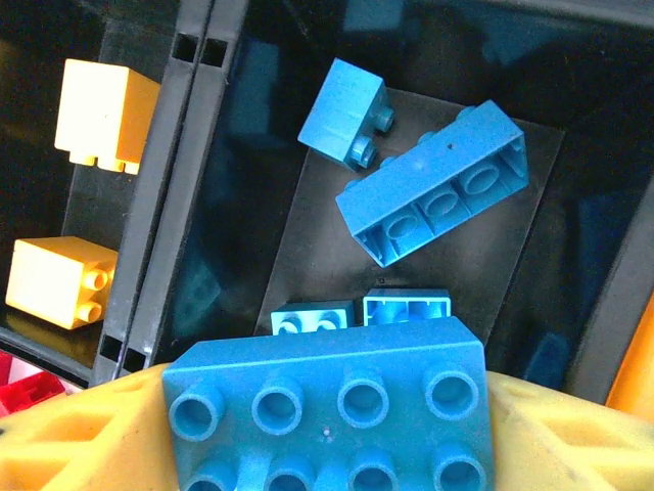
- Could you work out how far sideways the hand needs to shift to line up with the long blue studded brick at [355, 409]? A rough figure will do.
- right 4 millimetres
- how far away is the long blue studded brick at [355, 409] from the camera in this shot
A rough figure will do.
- 76 millimetres
